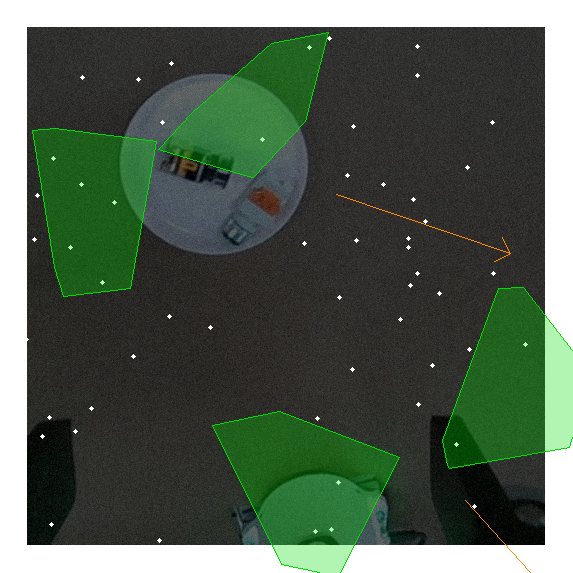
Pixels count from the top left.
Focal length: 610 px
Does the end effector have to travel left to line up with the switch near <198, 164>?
yes
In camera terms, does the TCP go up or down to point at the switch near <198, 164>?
up
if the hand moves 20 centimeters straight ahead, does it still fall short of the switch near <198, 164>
yes
